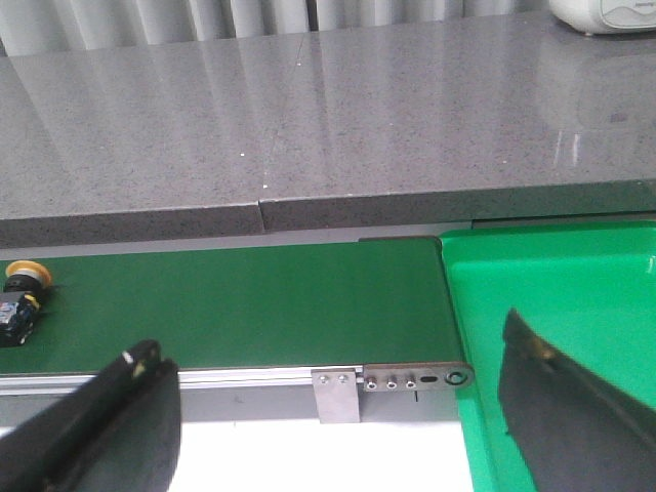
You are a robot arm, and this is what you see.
Query: How much farther than the spot at pixel (404, 415) is the green bin at (555, 288) from the camera (mm)? Return JSON.
Result: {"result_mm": 95}
Query: Taking 200 millimetres as the threshold, is the aluminium bracket at (337, 394) beyond it from the camera? Return JSON.
Result: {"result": true}
Query: What is the depth value of the spot at pixel (122, 339) (mm)? Return JSON.
Result: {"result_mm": 422}
Query: Which one is closer up, the spot at pixel (437, 259) or the spot at pixel (180, 468)? Return JSON.
Result: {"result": "spot at pixel (180, 468)"}
Query: What's the depth of the spot at pixel (264, 301) in this frame (mm)? Return JSON.
Result: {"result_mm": 443}
